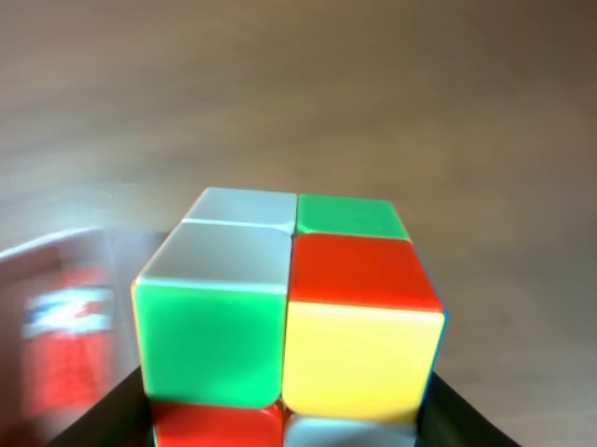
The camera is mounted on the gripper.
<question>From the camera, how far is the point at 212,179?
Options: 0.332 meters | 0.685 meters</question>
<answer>0.332 meters</answer>
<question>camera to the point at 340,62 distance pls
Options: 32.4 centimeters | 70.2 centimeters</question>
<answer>32.4 centimeters</answer>
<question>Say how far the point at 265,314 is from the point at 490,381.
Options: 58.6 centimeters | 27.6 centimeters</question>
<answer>27.6 centimeters</answer>
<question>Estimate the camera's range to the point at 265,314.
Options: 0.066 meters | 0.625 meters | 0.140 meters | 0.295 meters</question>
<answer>0.066 meters</answer>
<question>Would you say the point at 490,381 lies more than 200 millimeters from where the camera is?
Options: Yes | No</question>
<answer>Yes</answer>
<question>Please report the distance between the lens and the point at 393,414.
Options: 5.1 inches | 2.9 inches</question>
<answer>2.9 inches</answer>
